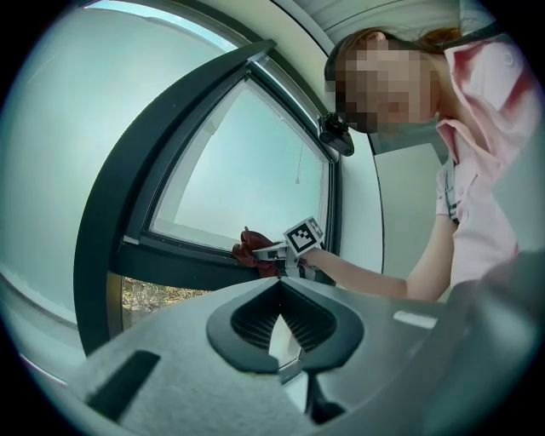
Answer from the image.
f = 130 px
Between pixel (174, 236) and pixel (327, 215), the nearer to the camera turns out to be pixel (174, 236).
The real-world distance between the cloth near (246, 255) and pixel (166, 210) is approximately 249 mm.
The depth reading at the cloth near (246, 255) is 341 mm.
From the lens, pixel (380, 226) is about 616 mm away.
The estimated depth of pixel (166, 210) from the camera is 282 mm.
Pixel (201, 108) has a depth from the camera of 271 mm.
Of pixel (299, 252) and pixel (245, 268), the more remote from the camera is pixel (245, 268).
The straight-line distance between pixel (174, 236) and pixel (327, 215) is 774 mm.
